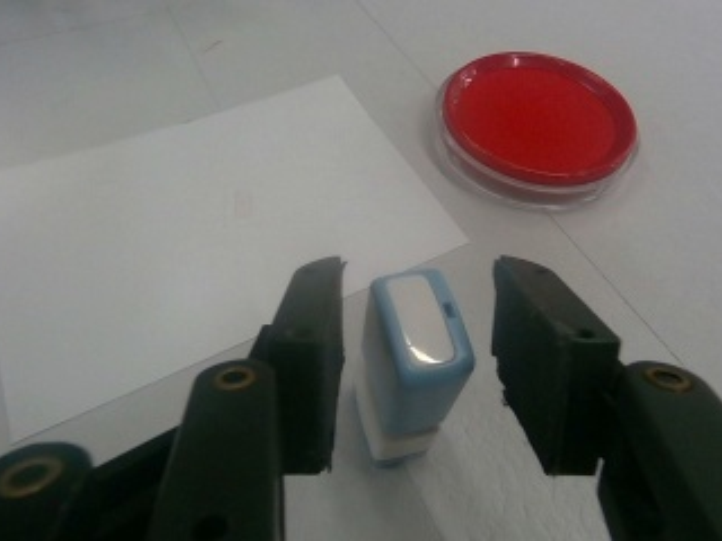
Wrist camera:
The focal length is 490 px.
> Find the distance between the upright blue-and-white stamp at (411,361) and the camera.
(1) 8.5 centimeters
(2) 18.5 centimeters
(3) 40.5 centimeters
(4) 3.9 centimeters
1
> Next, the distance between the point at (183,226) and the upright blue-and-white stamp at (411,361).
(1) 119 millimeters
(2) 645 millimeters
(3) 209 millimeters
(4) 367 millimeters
1
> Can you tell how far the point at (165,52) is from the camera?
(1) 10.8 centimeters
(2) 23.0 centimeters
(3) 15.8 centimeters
2
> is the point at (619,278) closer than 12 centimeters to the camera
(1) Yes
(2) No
2
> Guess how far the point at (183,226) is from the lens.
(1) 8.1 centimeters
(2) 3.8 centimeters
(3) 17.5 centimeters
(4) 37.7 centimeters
3
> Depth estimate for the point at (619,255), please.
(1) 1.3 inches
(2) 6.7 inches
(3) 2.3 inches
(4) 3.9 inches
2
